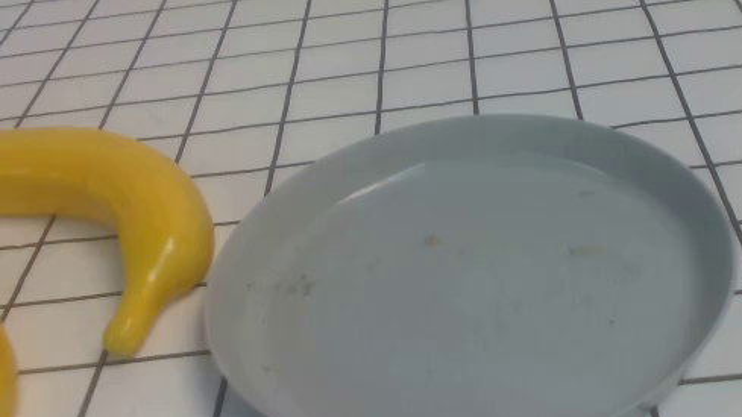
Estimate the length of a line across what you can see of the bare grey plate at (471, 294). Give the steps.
True span ~ 18.4 cm
Edge pixels: (205, 319), (734, 271)
Apparent span = sqrt((734 - 205)**2 + (319 - 271)**2) = 531 px
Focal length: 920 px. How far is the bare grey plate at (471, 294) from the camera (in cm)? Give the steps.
Distance from the camera = focal length * true span / apparent span = 920 * 18.4 / 531 = 31.9 cm
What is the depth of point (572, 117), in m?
0.43
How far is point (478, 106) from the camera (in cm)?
44.5
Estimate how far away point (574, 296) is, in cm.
33.3
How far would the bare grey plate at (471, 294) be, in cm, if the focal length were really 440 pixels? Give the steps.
Distance from the camera = focal length * true span / apparent span = 440 * 18.4 / 531 = 15.2 cm
